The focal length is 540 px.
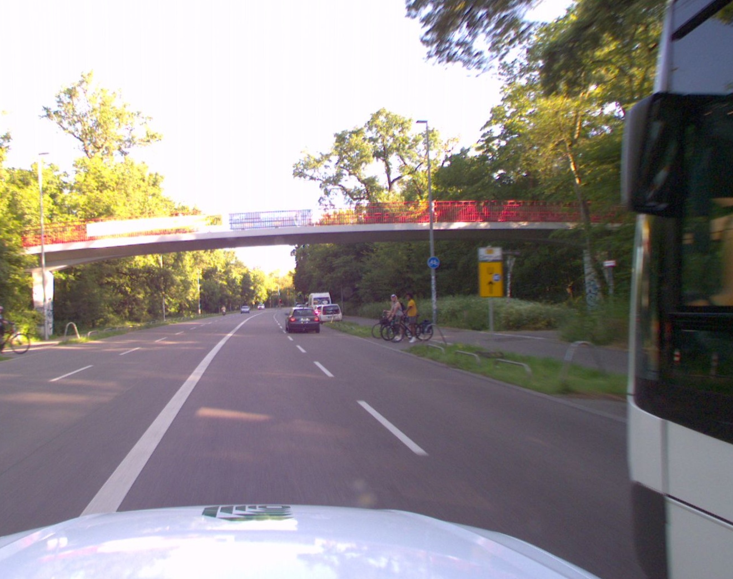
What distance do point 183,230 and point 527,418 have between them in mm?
26329

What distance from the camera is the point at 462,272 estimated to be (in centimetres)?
5698

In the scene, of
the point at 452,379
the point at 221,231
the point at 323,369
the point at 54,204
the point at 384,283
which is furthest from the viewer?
the point at 384,283

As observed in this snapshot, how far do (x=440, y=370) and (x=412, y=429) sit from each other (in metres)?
6.21

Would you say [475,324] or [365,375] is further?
[475,324]

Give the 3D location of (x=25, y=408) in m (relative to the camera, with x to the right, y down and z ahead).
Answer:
(-5.16, 1.79, 7.25)

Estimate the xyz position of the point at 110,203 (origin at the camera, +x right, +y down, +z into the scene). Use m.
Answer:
(-19.08, -6.43, 37.41)

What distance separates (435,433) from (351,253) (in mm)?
50533

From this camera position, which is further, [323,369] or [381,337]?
[381,337]

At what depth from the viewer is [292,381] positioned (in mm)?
10557

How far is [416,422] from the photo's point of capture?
7188 millimetres

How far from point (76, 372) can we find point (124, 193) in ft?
118

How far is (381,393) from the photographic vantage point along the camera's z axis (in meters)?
9.47

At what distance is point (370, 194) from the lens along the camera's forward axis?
63474mm

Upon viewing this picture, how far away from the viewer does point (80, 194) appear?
38.8 meters

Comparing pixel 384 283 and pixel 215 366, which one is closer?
pixel 215 366

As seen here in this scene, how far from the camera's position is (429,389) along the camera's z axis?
9959 mm

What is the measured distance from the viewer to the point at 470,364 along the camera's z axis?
1343cm

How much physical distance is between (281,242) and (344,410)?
25.9m

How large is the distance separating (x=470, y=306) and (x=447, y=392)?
19841mm

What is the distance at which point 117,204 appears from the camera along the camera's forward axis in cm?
3958

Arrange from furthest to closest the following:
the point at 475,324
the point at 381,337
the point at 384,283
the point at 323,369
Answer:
the point at 384,283 → the point at 475,324 → the point at 381,337 → the point at 323,369

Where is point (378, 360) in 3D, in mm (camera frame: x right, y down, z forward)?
(211, 1895, 15047)
